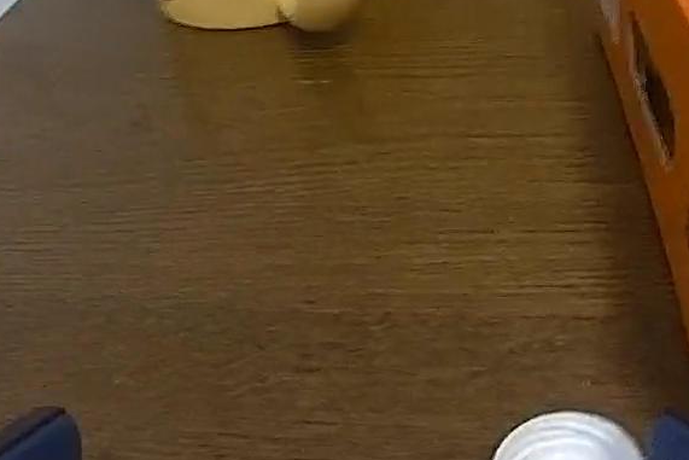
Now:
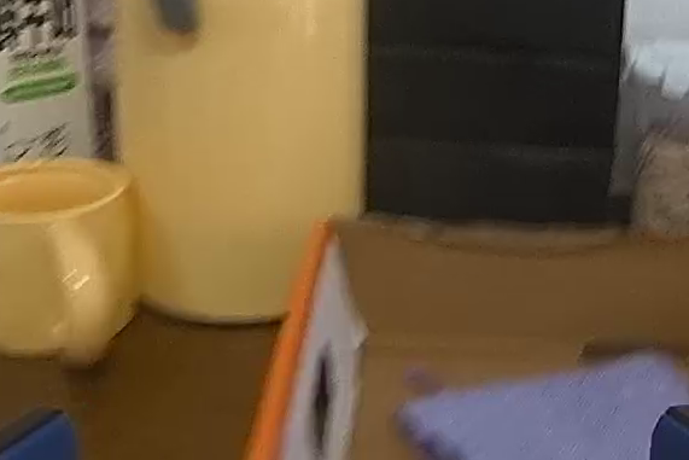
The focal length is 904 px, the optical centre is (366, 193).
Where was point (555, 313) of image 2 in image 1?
out of view
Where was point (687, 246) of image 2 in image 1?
out of view
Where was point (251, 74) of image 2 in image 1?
out of view
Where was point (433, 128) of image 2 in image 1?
out of view
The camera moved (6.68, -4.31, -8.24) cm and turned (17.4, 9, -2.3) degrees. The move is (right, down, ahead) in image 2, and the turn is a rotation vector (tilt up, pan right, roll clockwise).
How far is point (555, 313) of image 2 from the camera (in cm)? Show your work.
Match in image 1: out of view, so can't triangulate
Depth by eye: about 44.2 cm
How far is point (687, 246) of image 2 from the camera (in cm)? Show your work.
Match in image 1: out of view, so can't triangulate
Depth by eye: about 42.8 cm
